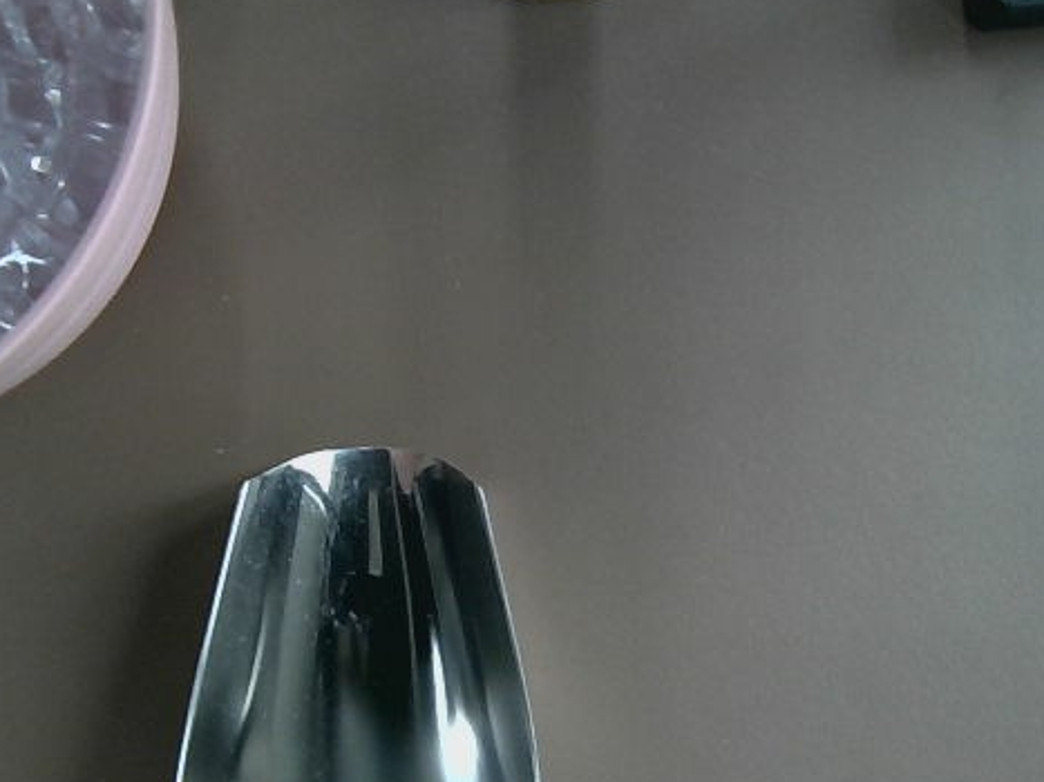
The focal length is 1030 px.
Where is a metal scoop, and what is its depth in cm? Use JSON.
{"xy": [361, 760], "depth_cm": 32.4}
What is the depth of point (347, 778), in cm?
32.4
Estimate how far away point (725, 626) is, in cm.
35.4
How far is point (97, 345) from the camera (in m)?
0.360
